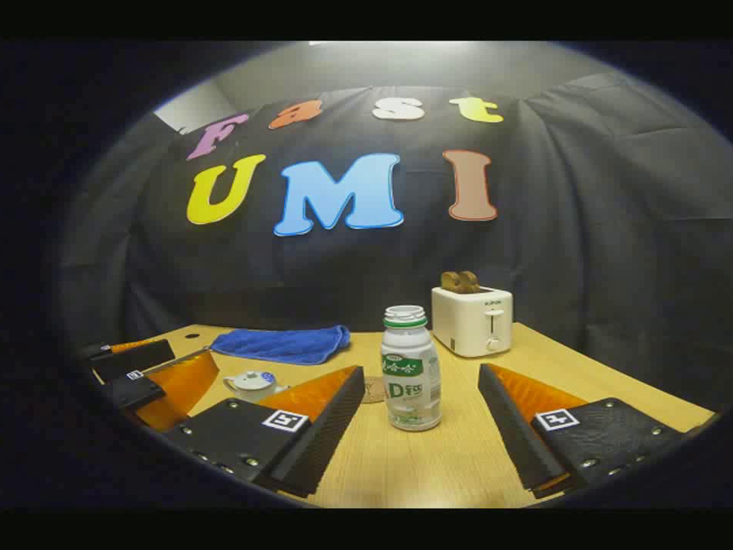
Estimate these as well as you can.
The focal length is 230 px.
camera to the coaster at (373,389) distance pls
Report lengths in centimeters.
30.7

How far from the camera would you say pixel (352,458) is (centimeters)?
15.8

Camera distance of pixel (407,347) (centimeters)?
19.4

Depth difference? pixel (379,232) vs. pixel (343,357). Report lengths in centimeters.
13.5

Depth estimate for pixel (397,317), please. Report lengths in centimeters.
20.4

I'd like the distance from the camera to pixel (417,320). Report lengths in centimeters.
20.2

